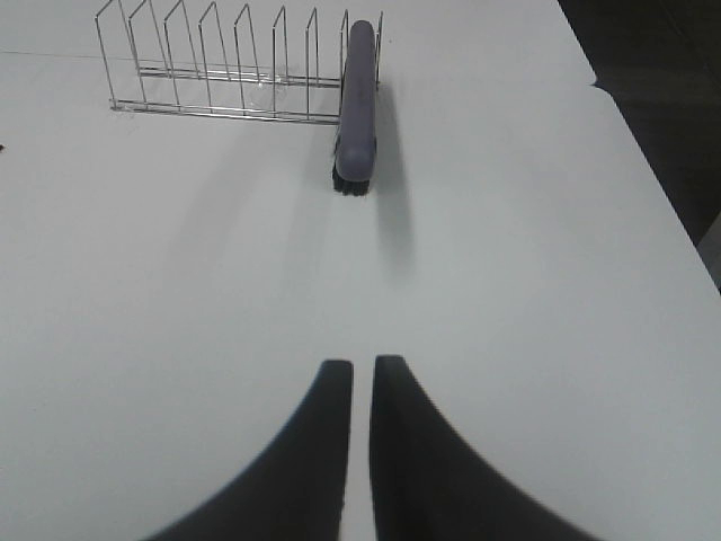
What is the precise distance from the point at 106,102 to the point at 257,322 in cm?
38.2

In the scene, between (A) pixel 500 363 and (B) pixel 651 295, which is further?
(B) pixel 651 295

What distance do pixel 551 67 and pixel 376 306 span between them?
0.484 meters

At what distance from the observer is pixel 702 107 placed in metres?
2.017

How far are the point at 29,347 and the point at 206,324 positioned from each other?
0.125m

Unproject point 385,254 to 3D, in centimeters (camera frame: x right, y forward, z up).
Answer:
(2.2, 49.9, -0.3)

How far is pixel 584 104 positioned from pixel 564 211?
0.214 metres

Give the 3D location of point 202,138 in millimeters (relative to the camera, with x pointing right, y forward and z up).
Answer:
(-173, 616, 123)

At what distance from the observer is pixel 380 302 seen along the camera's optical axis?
1.507ft

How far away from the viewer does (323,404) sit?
3.71 inches

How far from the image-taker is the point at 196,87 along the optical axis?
27.11 inches

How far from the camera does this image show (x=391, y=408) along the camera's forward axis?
0.307 feet

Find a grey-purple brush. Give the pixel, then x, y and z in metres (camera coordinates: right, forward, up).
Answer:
[357,102], at (-0.002, 0.465, 0.123)

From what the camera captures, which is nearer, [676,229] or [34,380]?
[34,380]

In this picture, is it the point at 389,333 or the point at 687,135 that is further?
the point at 687,135

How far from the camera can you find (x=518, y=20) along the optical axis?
2.811 feet

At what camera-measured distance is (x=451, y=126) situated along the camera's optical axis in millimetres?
651

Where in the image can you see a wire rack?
[227,68]

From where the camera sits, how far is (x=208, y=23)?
2.650 feet
